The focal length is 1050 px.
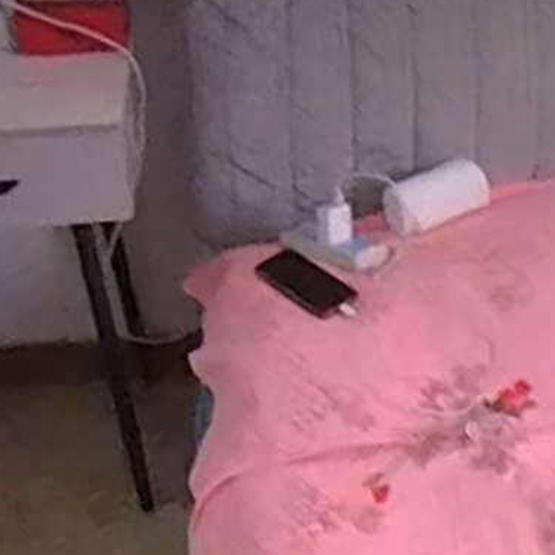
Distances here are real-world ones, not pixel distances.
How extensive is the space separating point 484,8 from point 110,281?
746 millimetres

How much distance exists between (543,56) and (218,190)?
56.4 cm

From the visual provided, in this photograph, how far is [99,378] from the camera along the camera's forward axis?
1839 millimetres

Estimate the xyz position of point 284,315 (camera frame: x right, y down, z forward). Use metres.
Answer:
(0.010, 0.053, 1.468)

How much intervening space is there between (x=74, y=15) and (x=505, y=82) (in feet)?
2.199

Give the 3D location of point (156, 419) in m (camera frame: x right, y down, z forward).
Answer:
(-0.211, 0.246, 1.831)

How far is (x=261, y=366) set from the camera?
4.720 ft

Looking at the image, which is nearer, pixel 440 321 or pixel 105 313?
pixel 440 321

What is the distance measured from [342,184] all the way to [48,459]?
2.206ft

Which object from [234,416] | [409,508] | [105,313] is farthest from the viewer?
[105,313]

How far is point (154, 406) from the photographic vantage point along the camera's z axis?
1.835 m

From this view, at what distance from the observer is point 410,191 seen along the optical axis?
1.587 meters

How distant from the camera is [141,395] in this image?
6.048 ft

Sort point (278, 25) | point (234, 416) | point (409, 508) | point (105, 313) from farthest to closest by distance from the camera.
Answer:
point (105, 313)
point (278, 25)
point (234, 416)
point (409, 508)

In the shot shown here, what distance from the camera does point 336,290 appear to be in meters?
1.463

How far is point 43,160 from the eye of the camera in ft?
4.645

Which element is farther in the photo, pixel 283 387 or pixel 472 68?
pixel 472 68

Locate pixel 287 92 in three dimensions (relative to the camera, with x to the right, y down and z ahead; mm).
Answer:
(16, -286, 1601)

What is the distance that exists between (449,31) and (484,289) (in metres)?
0.431

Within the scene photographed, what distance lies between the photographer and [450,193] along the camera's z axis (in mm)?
1585

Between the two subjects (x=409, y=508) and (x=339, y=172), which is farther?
(x=339, y=172)

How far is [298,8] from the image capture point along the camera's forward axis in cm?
154.4

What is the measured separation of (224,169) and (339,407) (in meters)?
0.518
